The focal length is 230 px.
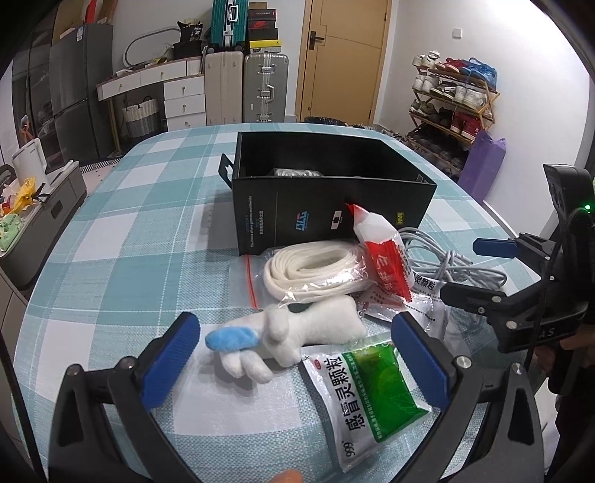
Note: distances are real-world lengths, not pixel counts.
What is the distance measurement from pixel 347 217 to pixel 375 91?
2.65 metres

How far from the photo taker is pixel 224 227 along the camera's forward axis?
21.6cm

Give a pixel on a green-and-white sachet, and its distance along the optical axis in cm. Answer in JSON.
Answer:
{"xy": [368, 386], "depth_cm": 10.8}

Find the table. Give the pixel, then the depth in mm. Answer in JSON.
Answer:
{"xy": [130, 238], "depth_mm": 192}

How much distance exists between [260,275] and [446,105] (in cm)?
188.8

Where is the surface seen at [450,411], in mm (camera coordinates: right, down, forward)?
(43, 46, 40)

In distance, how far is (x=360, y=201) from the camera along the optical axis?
17.2 centimetres

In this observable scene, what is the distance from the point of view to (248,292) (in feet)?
0.54

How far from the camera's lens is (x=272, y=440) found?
0.302 feet

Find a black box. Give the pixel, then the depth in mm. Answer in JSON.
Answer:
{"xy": [327, 201], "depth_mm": 167}

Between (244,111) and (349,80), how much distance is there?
1239mm

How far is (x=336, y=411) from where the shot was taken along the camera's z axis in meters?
0.10

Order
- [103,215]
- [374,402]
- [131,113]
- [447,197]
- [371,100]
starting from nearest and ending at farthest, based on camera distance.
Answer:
[374,402] → [103,215] → [447,197] → [131,113] → [371,100]

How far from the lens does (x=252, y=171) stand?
0.833 ft

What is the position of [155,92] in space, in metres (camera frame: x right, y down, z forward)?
(-1.316, -1.442, 1.456)

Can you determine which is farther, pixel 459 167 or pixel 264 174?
pixel 459 167

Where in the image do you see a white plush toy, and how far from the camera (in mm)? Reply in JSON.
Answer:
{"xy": [298, 334], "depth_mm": 124}

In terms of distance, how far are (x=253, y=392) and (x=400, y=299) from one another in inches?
4.74

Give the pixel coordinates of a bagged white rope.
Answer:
[312,268]

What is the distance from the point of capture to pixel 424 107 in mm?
1274

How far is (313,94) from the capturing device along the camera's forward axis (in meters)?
1.98

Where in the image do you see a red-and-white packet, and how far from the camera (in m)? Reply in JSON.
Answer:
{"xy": [383, 256], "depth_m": 0.136}

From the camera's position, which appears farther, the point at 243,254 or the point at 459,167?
the point at 459,167
